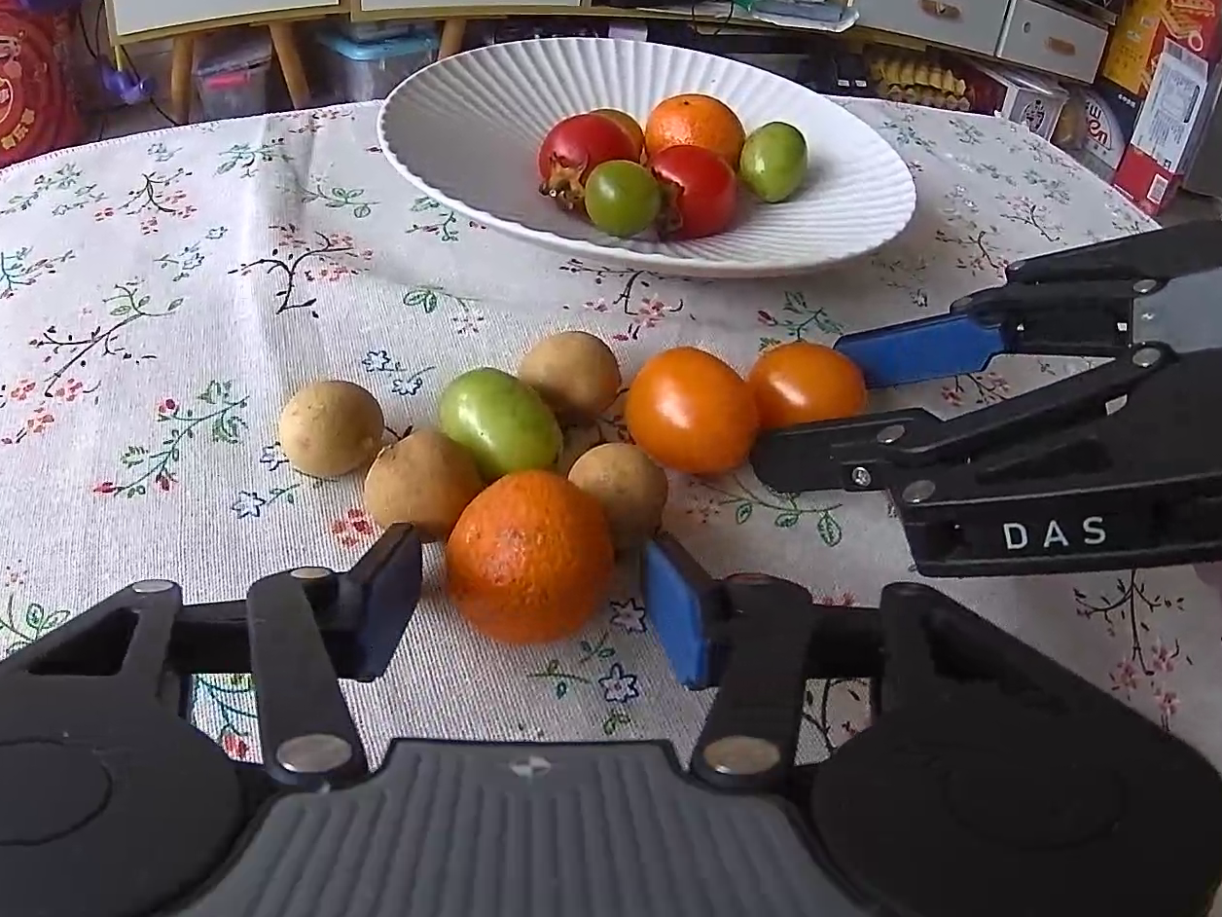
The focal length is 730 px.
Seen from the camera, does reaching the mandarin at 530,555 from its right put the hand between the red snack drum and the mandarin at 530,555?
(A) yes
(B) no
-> B
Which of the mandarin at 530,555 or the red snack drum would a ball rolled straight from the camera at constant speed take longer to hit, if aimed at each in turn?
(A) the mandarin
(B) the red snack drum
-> B
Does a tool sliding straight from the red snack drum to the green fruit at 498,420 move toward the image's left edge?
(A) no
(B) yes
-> A
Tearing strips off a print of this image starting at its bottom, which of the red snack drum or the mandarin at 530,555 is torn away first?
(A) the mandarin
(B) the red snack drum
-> A
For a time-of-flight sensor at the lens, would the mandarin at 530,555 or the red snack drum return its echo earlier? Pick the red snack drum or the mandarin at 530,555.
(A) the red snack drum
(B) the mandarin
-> B
